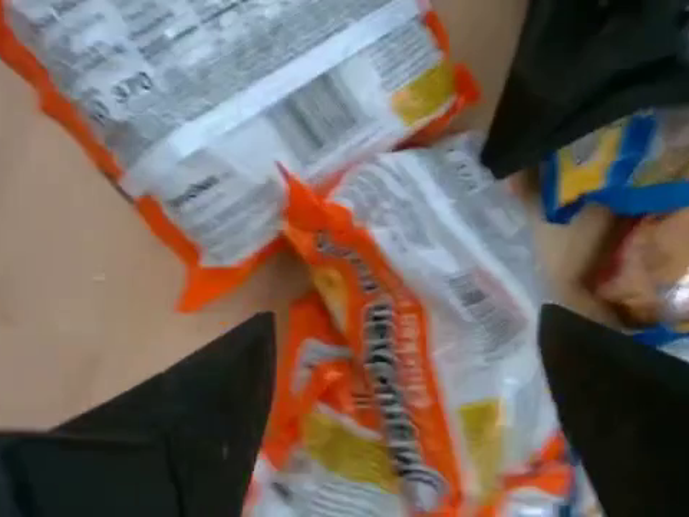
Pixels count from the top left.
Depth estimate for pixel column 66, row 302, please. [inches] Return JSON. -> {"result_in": 6.4}
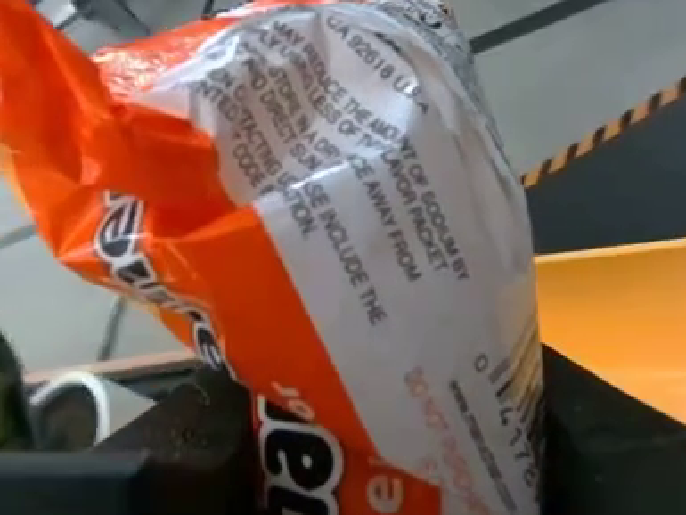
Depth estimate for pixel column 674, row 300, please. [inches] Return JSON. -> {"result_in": 8.1}
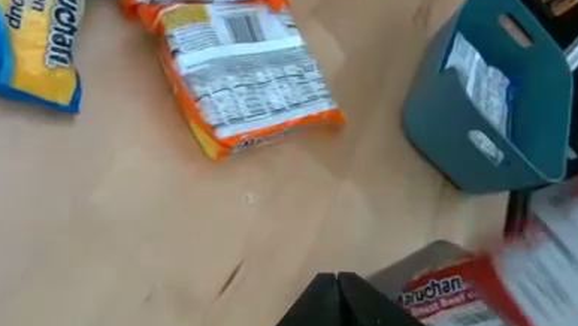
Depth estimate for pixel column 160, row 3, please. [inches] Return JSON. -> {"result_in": 12.9}
